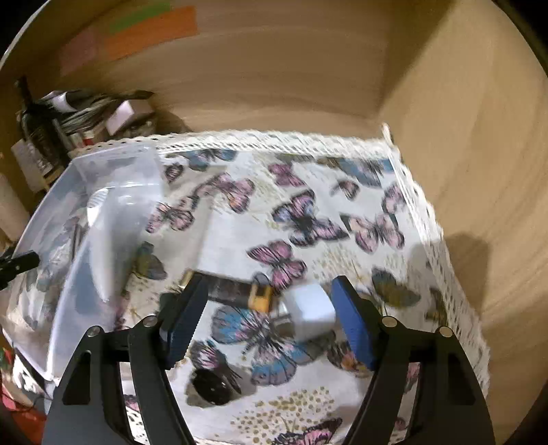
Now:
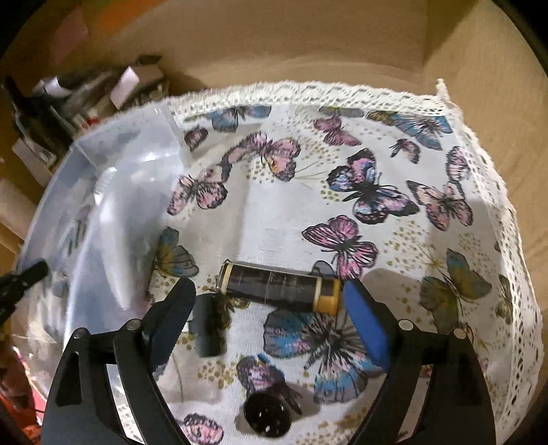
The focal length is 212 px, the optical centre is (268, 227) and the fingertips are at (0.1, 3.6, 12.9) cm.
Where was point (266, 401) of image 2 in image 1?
[211, 379]
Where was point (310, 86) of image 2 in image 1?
[272, 135]
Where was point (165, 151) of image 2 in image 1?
[147, 180]
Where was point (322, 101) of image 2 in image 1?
[281, 149]
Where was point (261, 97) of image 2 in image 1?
[230, 143]
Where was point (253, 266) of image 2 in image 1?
[208, 274]
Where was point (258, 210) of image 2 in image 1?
[215, 234]
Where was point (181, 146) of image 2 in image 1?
[161, 178]
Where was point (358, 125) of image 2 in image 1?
[306, 169]
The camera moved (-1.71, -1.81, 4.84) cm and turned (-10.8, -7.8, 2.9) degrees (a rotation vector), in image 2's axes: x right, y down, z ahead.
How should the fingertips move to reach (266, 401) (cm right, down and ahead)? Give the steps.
In image 1: (211, 379)
Lens distortion: too large to triangulate
Depth ≈ 9.6 cm
Right of the camera ≈ -0.2 cm
Down from the camera ≈ 10.5 cm
From the fingertips = (right, down, depth) − fingertips = (-0.2, 10.5, 9.6) − (0.1, 3.6, 12.9) = (-0.3, 6.9, -3.3) cm
Between the fingers? no
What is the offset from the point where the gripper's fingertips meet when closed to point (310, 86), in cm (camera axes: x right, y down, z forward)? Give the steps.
In image 1: (272, 135)
Lens distortion: too large to triangulate
Depth ≈ 21.7 cm
Right of the camera ≈ 5.2 cm
Down from the camera ≈ -17.6 cm
From the fingertips = (right, down, depth) − fingertips = (5.2, -17.6, 21.7) − (0.1, 3.6, 12.9) = (5.1, -21.2, 8.8) cm
Between the fingers? no
